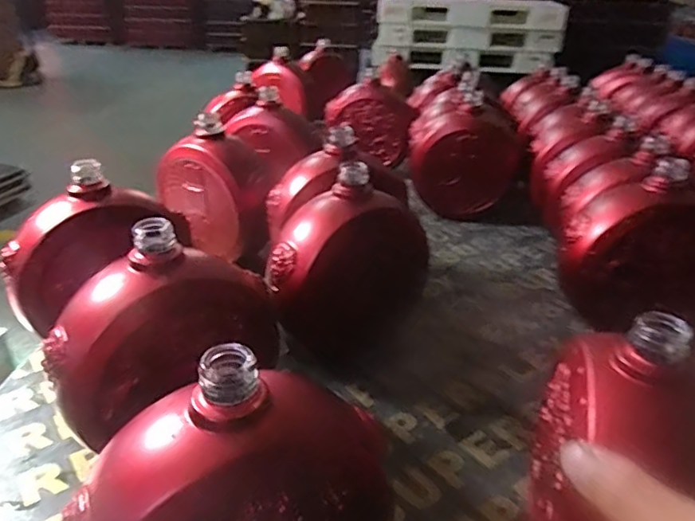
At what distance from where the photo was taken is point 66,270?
1.354ft

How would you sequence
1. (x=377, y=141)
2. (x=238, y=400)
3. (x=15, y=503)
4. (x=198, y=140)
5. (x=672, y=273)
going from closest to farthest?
(x=238, y=400) < (x=15, y=503) < (x=672, y=273) < (x=198, y=140) < (x=377, y=141)

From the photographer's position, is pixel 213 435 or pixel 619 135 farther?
pixel 619 135

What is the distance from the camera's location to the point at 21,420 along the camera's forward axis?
0.40 metres

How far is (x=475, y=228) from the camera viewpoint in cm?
72.7

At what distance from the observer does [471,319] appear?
53.4 centimetres

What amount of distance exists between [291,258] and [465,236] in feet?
1.12

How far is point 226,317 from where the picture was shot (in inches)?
13.50

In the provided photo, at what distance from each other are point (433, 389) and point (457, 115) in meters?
0.38

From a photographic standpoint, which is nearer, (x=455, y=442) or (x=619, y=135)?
(x=455, y=442)

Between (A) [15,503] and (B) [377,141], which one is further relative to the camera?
(B) [377,141]

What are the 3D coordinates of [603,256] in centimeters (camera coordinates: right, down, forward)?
(21.6, -0.4, 46.7)

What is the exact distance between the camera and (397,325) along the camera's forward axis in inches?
20.55

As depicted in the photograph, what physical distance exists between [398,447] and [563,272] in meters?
0.22

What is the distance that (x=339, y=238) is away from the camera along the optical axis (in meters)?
0.40

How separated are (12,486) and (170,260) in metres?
0.18

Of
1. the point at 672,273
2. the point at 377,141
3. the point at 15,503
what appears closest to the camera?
the point at 15,503

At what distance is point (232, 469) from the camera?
0.685ft

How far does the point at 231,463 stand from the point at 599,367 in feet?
0.55

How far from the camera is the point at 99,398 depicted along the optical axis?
31.0cm

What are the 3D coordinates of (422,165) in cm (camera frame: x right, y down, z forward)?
(9.5, -12.1, 70.3)

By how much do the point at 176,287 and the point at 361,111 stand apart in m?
0.57

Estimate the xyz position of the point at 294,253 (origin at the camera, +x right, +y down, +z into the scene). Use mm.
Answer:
(-39, -5, 411)
